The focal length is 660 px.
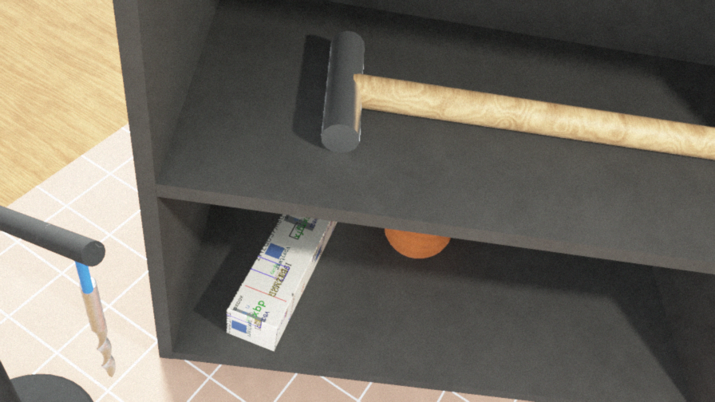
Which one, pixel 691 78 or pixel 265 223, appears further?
pixel 265 223

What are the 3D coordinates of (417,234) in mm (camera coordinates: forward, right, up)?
(652, 59, -33)

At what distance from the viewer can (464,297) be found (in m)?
0.675

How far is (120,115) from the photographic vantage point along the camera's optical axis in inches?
68.84

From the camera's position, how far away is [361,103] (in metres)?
0.479

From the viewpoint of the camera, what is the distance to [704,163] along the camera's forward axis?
0.526m

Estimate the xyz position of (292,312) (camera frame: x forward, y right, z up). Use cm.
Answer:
(62.7, -6.1, -10.5)

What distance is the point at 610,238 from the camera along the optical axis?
455 millimetres

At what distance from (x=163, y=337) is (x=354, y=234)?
0.751 ft

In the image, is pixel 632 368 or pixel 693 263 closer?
pixel 693 263

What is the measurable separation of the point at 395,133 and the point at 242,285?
20.8cm

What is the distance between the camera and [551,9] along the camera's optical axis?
0.589 metres

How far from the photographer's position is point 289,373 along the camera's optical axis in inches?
23.71

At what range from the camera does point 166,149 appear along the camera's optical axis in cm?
44.0

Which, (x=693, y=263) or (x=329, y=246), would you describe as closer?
(x=693, y=263)

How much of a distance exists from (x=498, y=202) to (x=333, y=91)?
5.50 inches

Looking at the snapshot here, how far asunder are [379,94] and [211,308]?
27.1 cm
